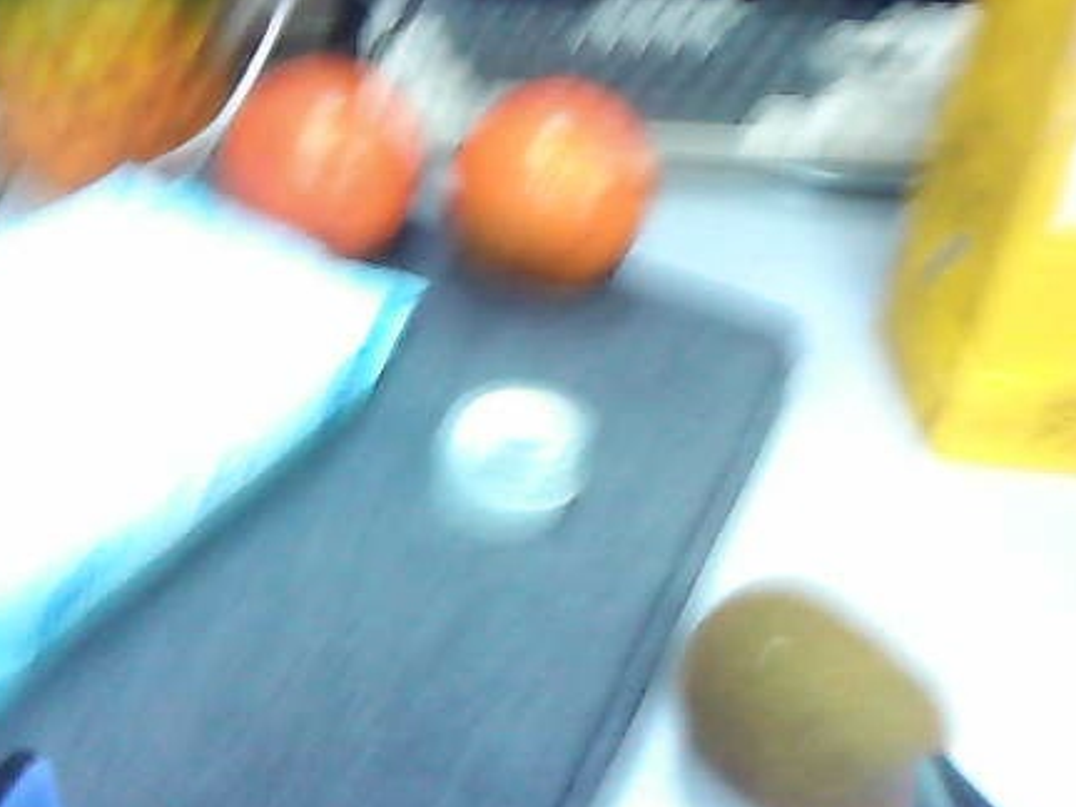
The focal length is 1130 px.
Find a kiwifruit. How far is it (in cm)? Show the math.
Pixel: (805, 718)
Opposite edges: (748, 798), (868, 639)
Size in the image = √((868 − 748)² + (798 − 639)²) = 199 px
True size ≈ 4.9 cm
Distance = focal length × true size ÷ size in the image = 1130 × 4.9 ÷ 199 = 27.8 cm
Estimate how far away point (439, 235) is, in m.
0.466
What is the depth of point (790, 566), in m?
0.373
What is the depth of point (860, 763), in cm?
26.3
